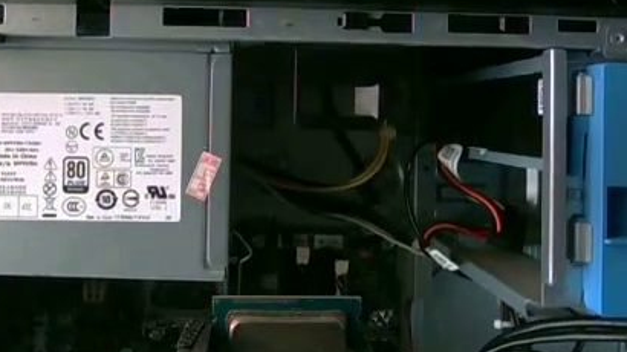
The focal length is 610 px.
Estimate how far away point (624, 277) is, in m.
0.191
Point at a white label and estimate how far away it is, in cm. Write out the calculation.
Pixel: (35, 156)
Opposite edges: (65, 217), (67, 95)
Size in pixels = √((67 − 65)² + (217 − 95)²) = 122 px
Physical size ≈ 4.1 cm
Depth = focal length × physical size / size in pixels = 610 × 4.1 / 122 = 20.5 cm
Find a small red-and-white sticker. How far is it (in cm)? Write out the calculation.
Pixel: (199, 187)
Opposite edges: (194, 198), (213, 154)
Size in pixels = √((213 − 194)² + (198 − 154)²) = 48 px
Physical size ≈ 1.6 cm
Depth = focal length × physical size / size in pixels = 610 × 1.6 / 48 = 20.3 cm
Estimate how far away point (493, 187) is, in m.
0.293
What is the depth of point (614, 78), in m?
0.193
